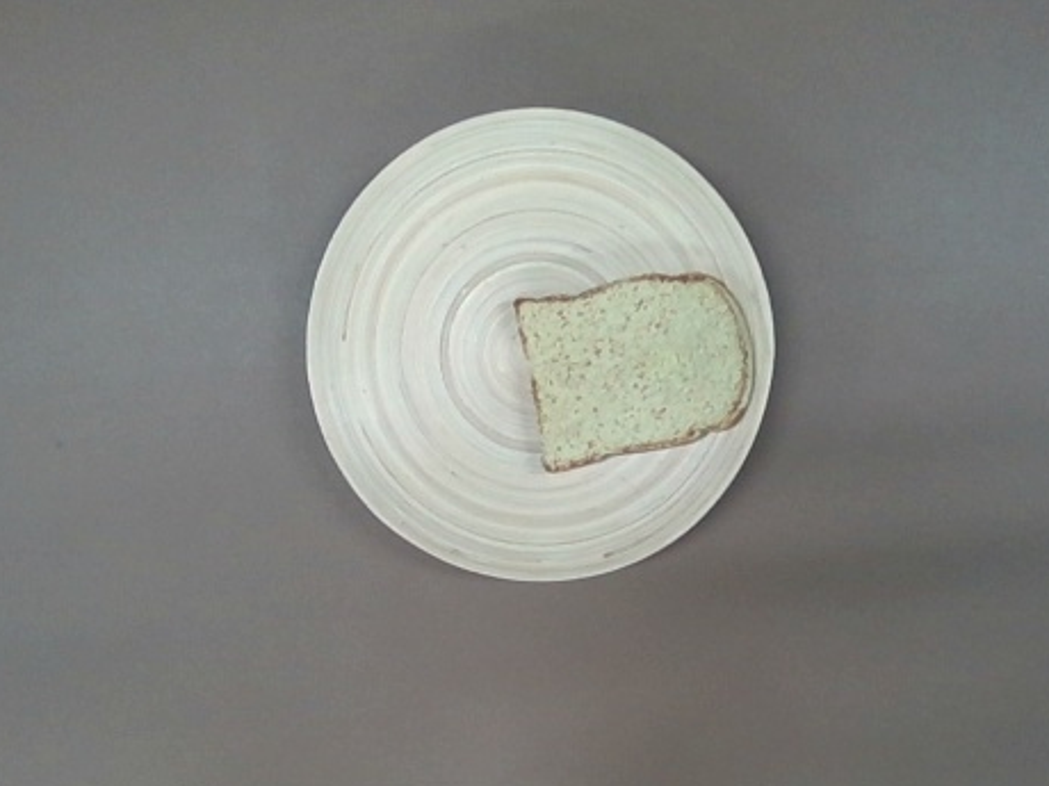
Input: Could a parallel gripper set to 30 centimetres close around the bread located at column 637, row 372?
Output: yep
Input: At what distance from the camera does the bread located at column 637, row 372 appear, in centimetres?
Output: 57.3 centimetres
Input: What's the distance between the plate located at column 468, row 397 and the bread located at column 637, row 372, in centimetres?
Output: 11.8 centimetres
